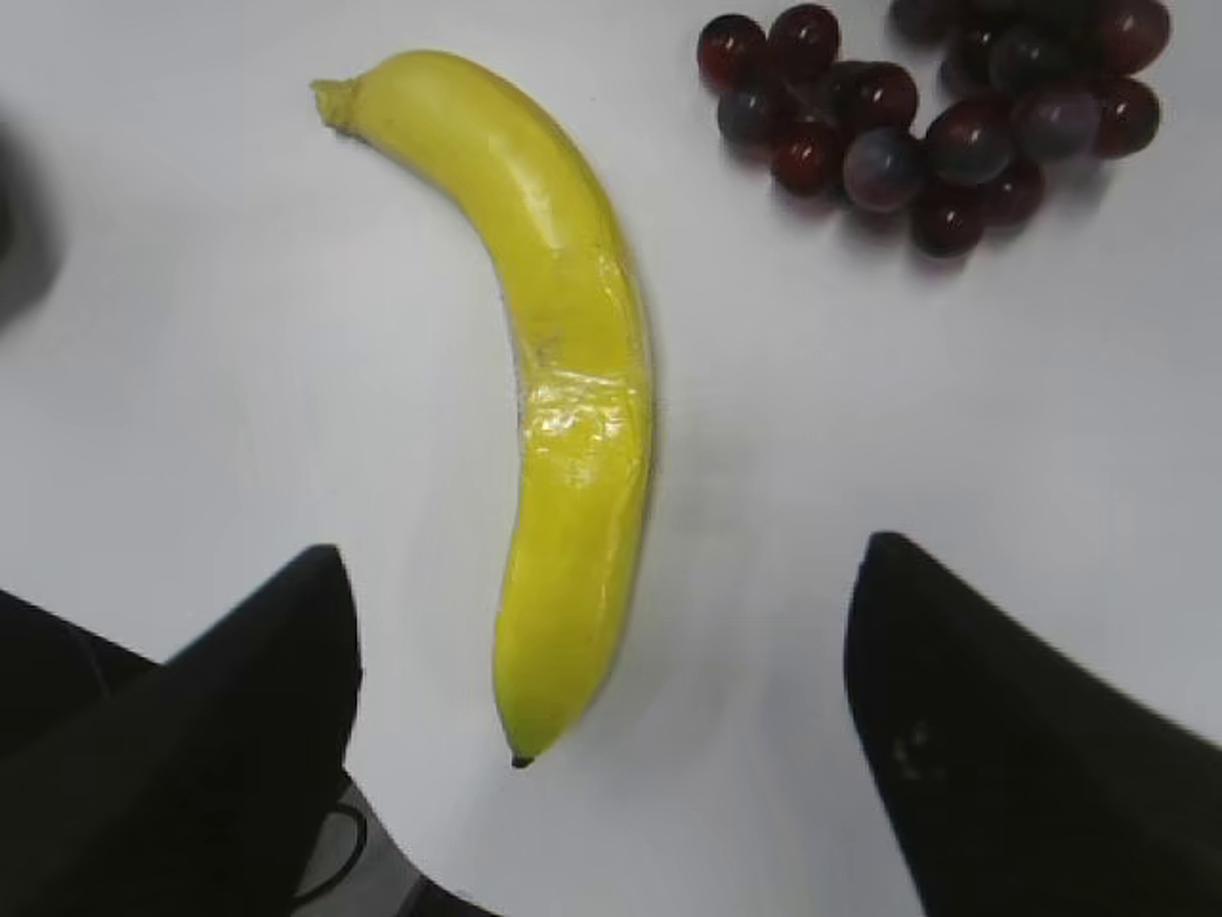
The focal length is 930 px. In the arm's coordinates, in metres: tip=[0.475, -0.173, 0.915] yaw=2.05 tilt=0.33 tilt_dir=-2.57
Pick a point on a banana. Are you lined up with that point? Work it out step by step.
Banana: pixel (564, 383)
Spot straight below the gripper: (611, 491)
Gap right in the image ≈ -0.011 m
Gap up in the image ≈ 0.026 m
Image right, in the arm's axes = (cos(yaw), sin(yaw)) = (cos(2.05), sin(2.05)) = (-0.461, 0.887)
Image up, in the arm's axes = (-sin(yaw), cos(yaw)) = (-0.887, -0.461)
Move = gap right × image right + gap up × image up = -0.011 × (-0.461, 0.887) + 0.026 × (-0.887, -0.461) = (-0.018, -0.022) m
Goal = tip + move = (0.475, -0.173) + (-0.018, -0.022) = (0.457, -0.195) m
Length of the move = √((-0.018)² + (-0.022)²) = 0.028 m
Lined up (within 0.02 m)? 0.028 ≥ 0.02, so no
